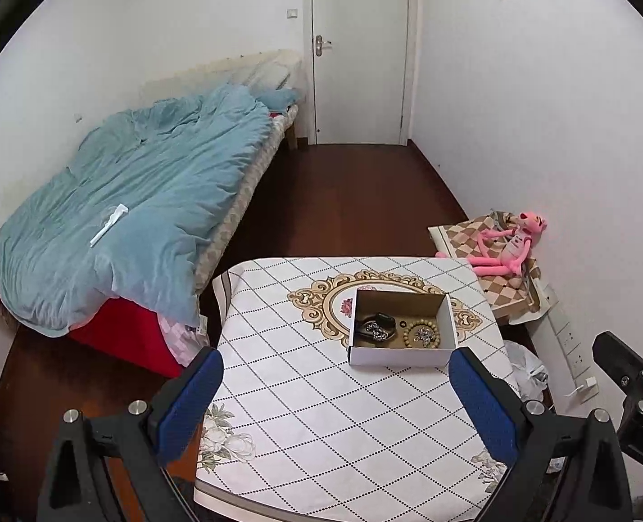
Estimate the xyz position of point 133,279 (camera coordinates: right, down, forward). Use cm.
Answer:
(-38.8, 3.5, 47.5)

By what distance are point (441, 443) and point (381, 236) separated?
1.172 metres

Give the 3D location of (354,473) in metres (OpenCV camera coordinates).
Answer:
(0.045, 0.320, 0.325)

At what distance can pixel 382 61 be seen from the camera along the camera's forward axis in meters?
1.864

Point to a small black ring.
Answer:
(403,324)

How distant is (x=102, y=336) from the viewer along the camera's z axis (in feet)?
2.114

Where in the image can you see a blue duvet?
(130,206)

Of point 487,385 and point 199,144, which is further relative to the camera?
point 199,144

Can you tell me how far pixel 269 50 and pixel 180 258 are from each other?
7.008 feet

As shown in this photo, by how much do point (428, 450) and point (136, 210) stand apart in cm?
77.0

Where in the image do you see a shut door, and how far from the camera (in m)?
(359, 53), 1.825 m

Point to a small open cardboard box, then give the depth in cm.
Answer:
(400, 354), 41.9 cm

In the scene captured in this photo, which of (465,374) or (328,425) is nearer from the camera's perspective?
(465,374)

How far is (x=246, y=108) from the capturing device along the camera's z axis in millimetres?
1385

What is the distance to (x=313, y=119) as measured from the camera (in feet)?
7.481

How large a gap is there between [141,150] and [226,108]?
55.7 cm

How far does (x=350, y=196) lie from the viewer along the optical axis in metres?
1.728

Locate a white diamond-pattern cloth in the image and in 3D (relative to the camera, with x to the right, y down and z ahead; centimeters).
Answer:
(332,417), at (1.6, 25.4, 39.7)

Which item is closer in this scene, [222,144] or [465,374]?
[465,374]

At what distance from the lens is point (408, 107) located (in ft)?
7.069

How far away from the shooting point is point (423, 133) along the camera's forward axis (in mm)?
2033

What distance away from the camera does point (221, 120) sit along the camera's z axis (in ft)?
4.112
